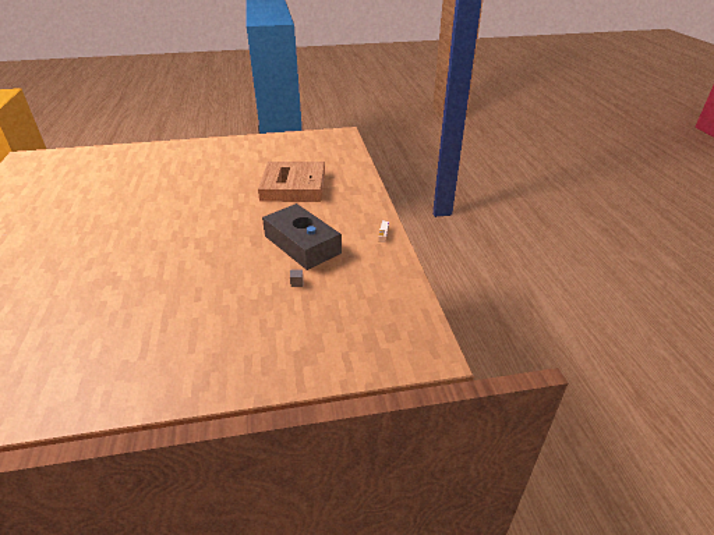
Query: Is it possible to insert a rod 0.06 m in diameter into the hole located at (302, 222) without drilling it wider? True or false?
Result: False
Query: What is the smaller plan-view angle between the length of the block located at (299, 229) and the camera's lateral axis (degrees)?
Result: 50°
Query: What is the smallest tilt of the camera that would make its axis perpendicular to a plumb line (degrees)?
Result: 38°
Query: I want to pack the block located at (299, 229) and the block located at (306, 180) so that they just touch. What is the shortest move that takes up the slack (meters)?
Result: 0.08 m
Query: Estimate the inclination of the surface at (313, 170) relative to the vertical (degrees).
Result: 90°
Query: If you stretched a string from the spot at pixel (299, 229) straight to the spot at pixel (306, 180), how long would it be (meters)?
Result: 0.22 m
